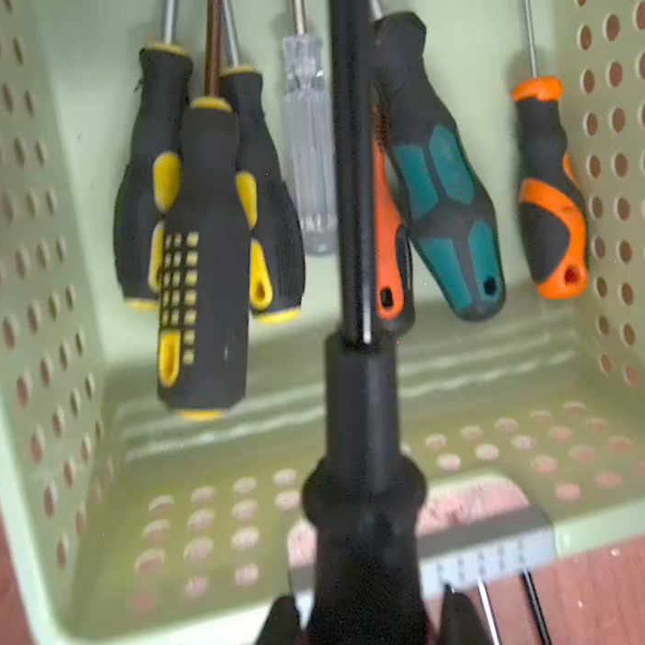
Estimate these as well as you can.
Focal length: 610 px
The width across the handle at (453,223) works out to 2.5 centimetres.
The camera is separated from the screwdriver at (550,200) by 23.9 centimetres.
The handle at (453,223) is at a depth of 22.4 centimetres.
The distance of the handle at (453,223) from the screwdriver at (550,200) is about 4.3 centimetres.
